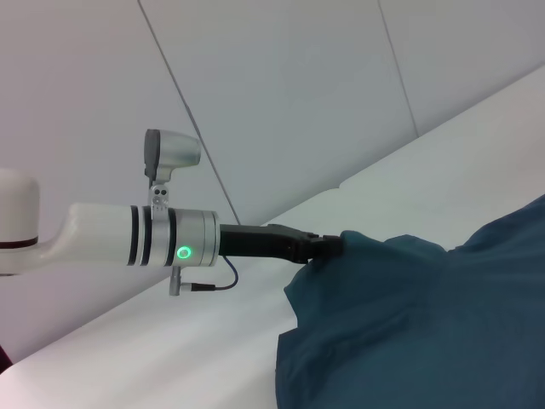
> Of the surface at <232, 354> and the surface at <482, 358>, which has the smaller depth?
the surface at <482, 358>
> What's the depth of the surface at <34, 378> in this frame? Give it in millimeters.
697 mm
> please estimate depth for the surface at <438, 96>
Give it in millimeters.
1004 mm
> How far is the surface at <358, 306> from me, looking through this camera? Give it in millimeters.
528 mm
